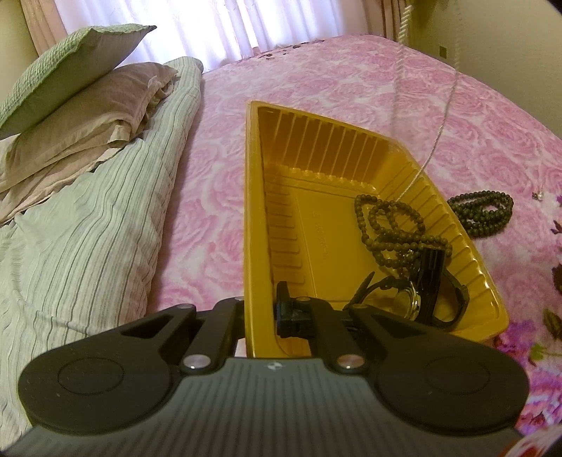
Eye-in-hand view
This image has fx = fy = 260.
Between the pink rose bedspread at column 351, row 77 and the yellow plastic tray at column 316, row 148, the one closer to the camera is the yellow plastic tray.
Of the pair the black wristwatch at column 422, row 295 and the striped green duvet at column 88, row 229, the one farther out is the striped green duvet.
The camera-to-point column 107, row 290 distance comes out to 8.3 inches.
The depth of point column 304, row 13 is 51.5 inches.
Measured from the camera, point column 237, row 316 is 3.7 inches away.
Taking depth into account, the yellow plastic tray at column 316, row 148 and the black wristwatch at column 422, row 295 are 7.6 inches apart.
